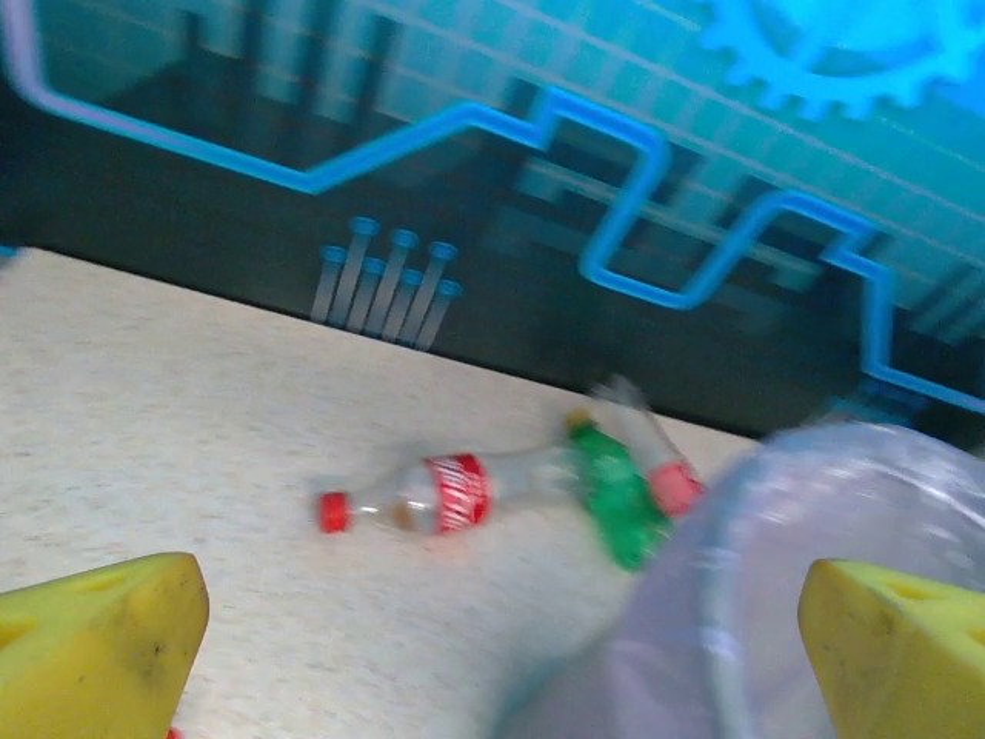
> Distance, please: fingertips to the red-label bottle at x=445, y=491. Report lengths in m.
0.372
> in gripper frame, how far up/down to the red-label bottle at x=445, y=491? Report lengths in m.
down: 0.219
